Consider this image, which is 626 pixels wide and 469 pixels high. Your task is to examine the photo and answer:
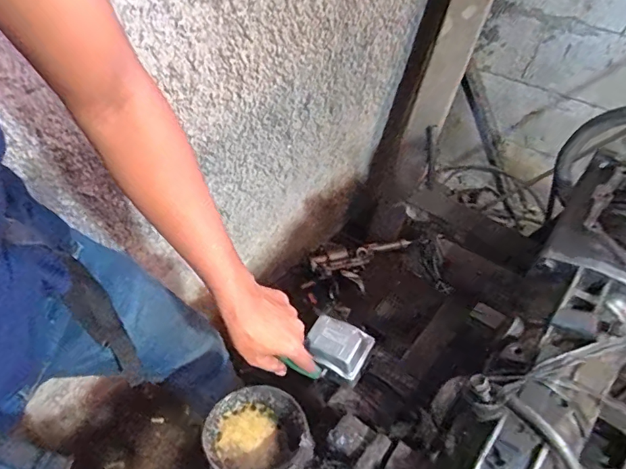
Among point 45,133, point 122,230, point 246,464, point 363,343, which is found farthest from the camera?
point 122,230

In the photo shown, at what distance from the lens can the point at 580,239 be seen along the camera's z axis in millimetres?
566

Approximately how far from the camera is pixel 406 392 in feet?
2.063

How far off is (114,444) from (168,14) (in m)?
1.018

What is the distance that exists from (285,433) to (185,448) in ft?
2.415

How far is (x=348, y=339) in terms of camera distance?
25.15 inches

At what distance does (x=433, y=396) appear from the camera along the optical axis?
616mm

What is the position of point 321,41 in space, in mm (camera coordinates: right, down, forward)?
(17, -464, 1119)

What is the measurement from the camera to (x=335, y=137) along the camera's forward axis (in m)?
1.373

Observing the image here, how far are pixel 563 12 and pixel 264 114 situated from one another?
0.861 m

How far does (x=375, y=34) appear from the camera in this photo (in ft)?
4.160

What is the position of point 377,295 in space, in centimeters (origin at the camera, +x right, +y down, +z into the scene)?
(19.1, 18.7, 146.9)

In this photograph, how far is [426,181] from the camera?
1428 mm

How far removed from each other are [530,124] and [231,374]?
3.892 feet

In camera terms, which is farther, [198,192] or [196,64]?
[196,64]

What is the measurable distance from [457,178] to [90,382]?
1.414 meters

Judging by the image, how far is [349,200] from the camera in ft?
5.283

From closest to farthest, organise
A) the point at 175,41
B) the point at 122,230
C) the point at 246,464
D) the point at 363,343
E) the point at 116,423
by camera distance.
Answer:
the point at 246,464
the point at 363,343
the point at 175,41
the point at 122,230
the point at 116,423

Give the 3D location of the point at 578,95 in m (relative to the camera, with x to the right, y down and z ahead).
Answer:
(0.744, -0.394, 1.382)

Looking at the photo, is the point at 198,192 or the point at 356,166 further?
the point at 356,166

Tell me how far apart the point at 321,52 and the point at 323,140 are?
264 millimetres

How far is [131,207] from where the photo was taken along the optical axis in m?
0.937

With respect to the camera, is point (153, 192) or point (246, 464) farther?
point (246, 464)
